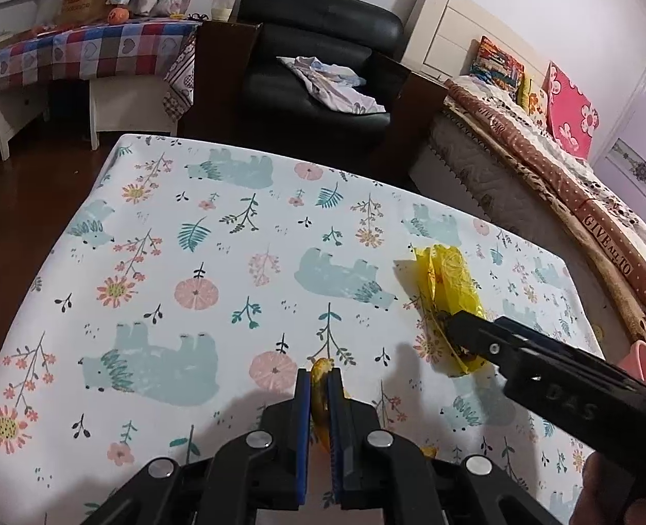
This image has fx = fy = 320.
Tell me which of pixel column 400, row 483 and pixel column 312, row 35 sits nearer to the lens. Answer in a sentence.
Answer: Pixel column 400, row 483 sits closer.
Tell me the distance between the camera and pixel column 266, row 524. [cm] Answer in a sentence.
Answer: The camera is 9.1 cm from pixel column 266, row 524.
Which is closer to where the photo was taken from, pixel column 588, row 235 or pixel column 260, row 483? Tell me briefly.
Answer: Pixel column 260, row 483, I think.
